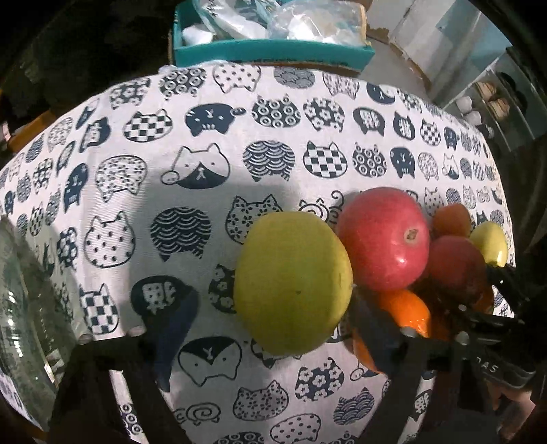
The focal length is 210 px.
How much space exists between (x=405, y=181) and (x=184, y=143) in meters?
0.209

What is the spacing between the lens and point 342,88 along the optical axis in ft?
0.549

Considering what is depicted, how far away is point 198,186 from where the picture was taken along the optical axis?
13.7 centimetres

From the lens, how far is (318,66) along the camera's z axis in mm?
273

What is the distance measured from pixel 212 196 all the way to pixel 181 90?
0.103 metres

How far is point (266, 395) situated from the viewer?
4.64 inches

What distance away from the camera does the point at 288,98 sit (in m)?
0.158

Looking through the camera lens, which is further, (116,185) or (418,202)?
(418,202)

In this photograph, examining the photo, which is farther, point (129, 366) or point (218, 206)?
point (218, 206)

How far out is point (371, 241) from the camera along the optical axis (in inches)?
4.31

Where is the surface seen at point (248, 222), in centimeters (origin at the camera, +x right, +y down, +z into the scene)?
(-1.6, -0.6, 14.3)

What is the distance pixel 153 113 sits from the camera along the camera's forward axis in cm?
13.1

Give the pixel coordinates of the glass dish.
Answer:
(21,307)

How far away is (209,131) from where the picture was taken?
0.144 meters

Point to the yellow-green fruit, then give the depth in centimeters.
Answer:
(294, 280), 8.2 centimeters

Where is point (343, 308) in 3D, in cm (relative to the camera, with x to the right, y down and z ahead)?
(3.4, 3.7, 9.0)

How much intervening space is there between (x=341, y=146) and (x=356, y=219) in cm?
8.3

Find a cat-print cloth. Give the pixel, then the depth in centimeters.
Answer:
[205, 137], 14.3 centimeters

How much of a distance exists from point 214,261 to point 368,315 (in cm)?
9.6

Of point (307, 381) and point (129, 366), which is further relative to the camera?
point (307, 381)
